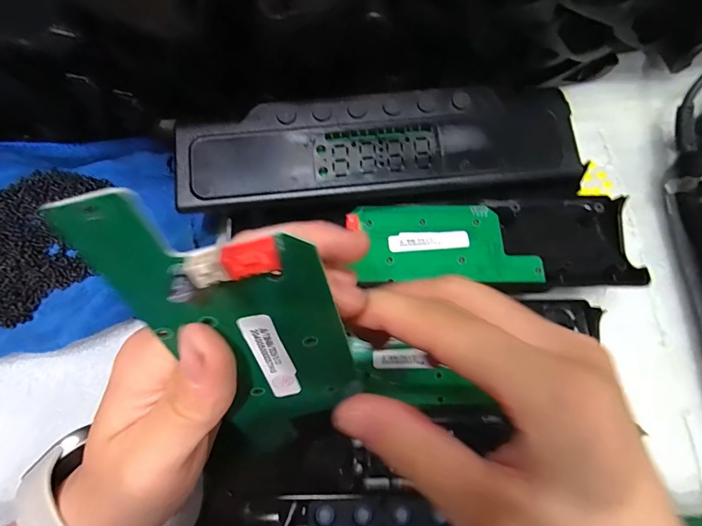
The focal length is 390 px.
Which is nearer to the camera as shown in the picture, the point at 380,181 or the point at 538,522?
the point at 538,522

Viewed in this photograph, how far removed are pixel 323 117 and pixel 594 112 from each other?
22.4 cm

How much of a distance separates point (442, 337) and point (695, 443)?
232 millimetres

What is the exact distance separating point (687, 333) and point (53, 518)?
35.0cm

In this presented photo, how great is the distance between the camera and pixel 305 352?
137 millimetres

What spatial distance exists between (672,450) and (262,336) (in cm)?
27.0

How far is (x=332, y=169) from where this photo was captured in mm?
233

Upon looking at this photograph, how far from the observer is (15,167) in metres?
0.290

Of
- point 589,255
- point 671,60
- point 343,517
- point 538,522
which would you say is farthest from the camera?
point 671,60

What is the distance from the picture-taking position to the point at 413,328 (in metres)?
0.125

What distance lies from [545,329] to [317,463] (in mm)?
164

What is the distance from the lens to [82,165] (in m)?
0.295

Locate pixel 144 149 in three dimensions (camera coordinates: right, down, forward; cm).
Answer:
(-15.4, -8.5, 29.2)

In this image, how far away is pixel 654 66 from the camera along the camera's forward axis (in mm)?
326

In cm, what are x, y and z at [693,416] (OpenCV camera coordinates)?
(20.9, 9.4, 23.9)

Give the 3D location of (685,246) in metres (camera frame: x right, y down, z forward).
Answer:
(0.223, -0.011, 0.261)

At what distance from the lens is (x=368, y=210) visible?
252 millimetres

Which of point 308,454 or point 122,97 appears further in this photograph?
point 122,97

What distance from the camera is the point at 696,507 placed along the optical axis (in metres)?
0.231

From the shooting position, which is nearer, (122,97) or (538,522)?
(538,522)

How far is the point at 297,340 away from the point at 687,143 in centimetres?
30.4

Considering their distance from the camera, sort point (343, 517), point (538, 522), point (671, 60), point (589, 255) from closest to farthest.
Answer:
point (538, 522)
point (343, 517)
point (589, 255)
point (671, 60)

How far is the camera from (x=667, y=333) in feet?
0.840
